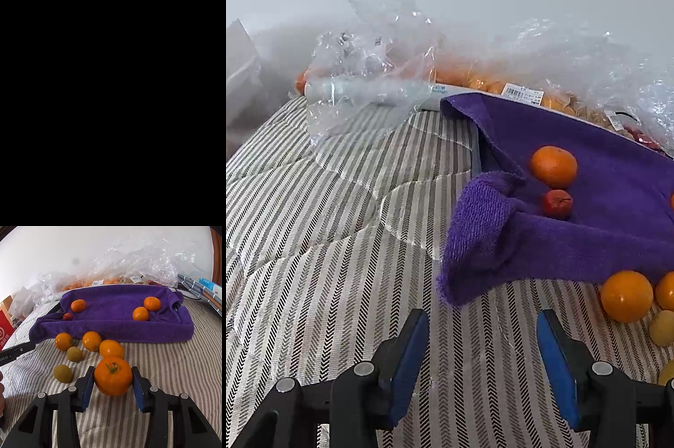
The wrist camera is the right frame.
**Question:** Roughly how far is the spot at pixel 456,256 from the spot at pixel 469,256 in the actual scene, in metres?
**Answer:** 0.006 m

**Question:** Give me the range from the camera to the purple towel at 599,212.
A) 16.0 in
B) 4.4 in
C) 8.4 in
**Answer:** C) 8.4 in

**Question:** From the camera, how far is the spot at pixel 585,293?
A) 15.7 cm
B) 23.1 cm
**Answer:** A) 15.7 cm

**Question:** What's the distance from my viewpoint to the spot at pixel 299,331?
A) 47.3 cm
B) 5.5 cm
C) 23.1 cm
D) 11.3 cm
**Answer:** D) 11.3 cm

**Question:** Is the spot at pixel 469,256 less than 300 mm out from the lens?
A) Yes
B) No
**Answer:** A) Yes

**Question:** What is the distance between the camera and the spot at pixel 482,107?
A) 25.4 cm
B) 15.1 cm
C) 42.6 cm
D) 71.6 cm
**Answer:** A) 25.4 cm

